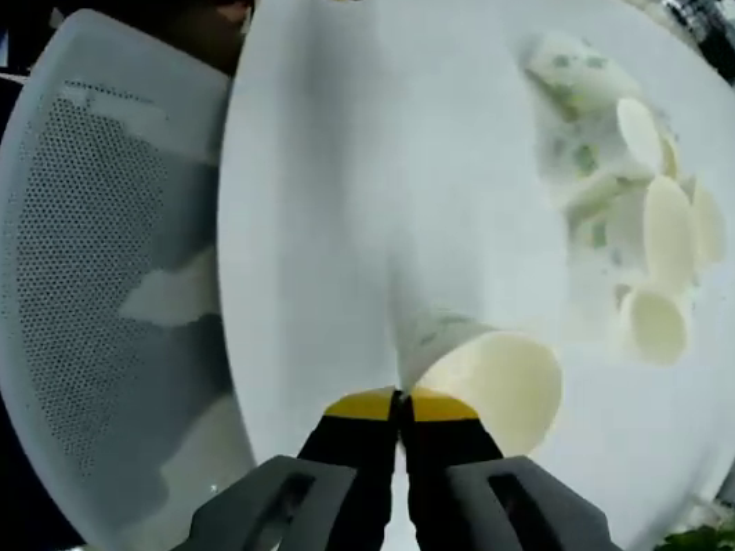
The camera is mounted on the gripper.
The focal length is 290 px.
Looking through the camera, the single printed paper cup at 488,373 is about 10.9 cm away.
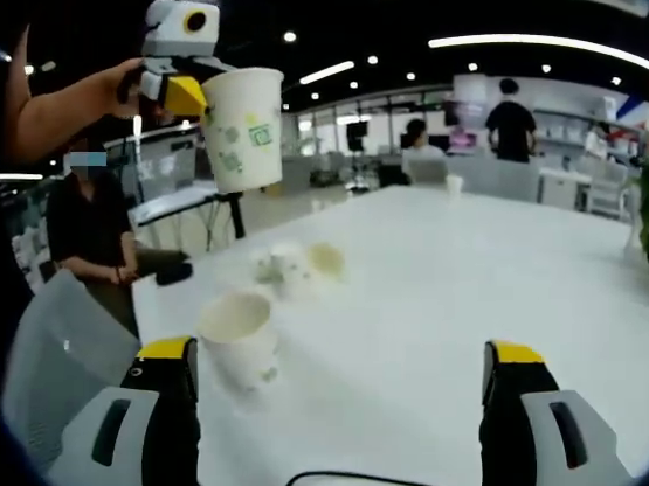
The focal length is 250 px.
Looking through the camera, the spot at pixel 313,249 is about 42.7 cm away.
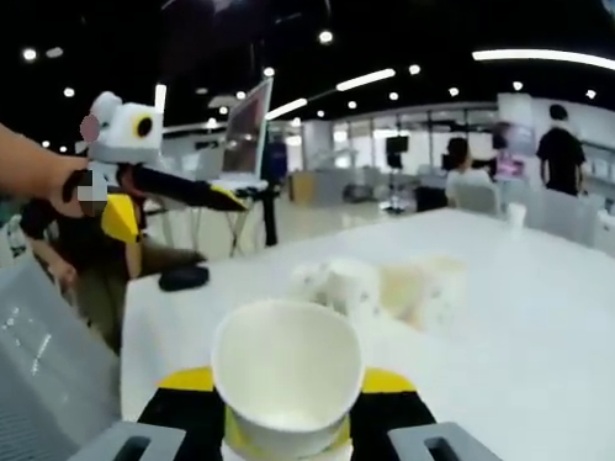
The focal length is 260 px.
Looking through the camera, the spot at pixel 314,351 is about 10.0 cm away.
